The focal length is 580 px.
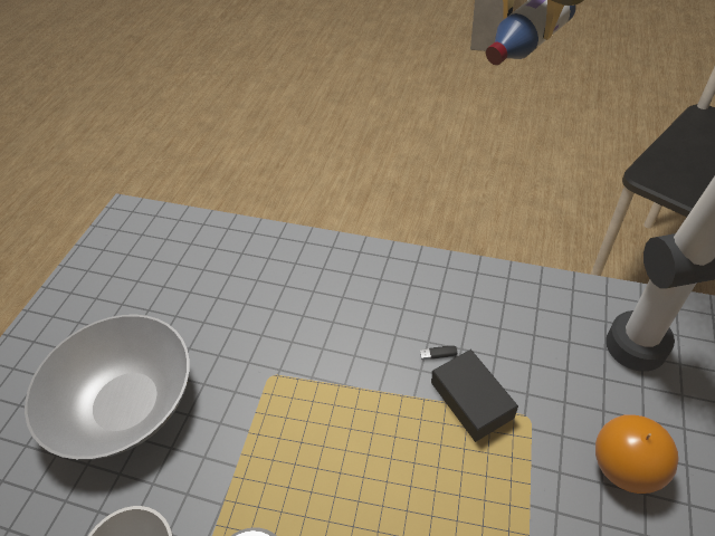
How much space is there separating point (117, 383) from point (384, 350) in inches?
13.36

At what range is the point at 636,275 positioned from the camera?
1.779 meters

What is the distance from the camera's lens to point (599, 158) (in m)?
2.141

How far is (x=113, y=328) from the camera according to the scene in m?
0.734

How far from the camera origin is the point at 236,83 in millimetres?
2632

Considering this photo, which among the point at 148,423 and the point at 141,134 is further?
the point at 141,134

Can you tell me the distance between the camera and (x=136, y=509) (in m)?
0.543

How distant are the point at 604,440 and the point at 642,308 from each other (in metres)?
0.157

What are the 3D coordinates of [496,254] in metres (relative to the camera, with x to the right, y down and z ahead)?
(0.452, -0.045, 1.871)

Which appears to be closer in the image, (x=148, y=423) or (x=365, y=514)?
(x=365, y=514)

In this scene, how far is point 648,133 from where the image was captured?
2214mm

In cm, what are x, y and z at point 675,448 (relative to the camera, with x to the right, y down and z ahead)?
(31.6, 17.9, 57.2)

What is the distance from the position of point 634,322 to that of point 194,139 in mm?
2064

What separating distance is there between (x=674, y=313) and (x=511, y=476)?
250 mm

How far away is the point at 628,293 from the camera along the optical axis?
769 millimetres

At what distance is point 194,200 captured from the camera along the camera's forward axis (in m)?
2.133

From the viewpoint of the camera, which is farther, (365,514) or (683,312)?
(683,312)
